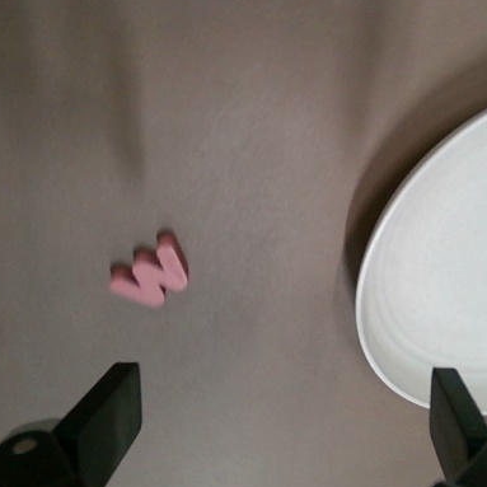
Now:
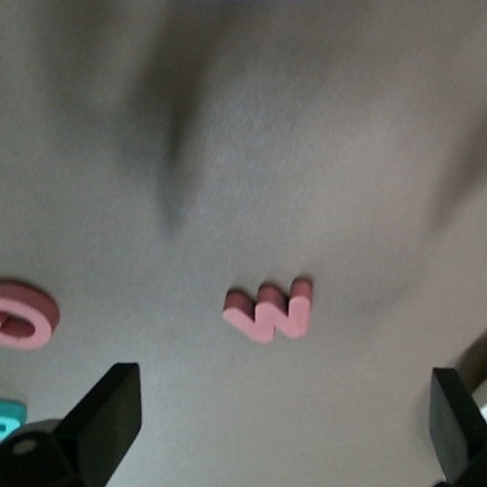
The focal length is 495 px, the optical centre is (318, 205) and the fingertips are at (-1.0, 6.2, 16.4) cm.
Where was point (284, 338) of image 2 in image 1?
[172, 293]
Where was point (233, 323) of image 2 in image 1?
[123, 294]
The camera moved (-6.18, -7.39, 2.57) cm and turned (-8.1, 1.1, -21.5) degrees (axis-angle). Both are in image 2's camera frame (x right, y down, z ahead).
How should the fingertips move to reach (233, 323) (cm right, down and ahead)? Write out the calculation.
In image 1: (123, 294)
Lens distortion: small
Without the rotation = (123, 294) rotated by (8.1, -1.1, 21.5) degrees = (107, 146)
Parallax in y = 146 - 323 = -177 px
Pixels from centre = 146 - 205 = -59 px
Depth = (focal length * move down - pixels from centre * move ahead) / parallax = (495 * (-7.39) - (-59) * 2.57) / (-177) = (-3658.05 - (-151.63)) / (-177) = -3506.42 / (-177) = 19.8 cm
Right of the camera = (x - centre x) * depth / focal length = (233 - 318) * 19.8 / 495 = -3.4 cm
Down from the camera = (y - centre y) * depth / focal length = (323 - 205) * 19.8 / 495 = 4.7 cm
From the fingertips = (right, down, depth) - fingertips = (-3.4, 4.7, 19.8) - (-1.0, 6.2, 16.4) = (-2.4, -1.5, 3.4) cm
Between the fingers? no
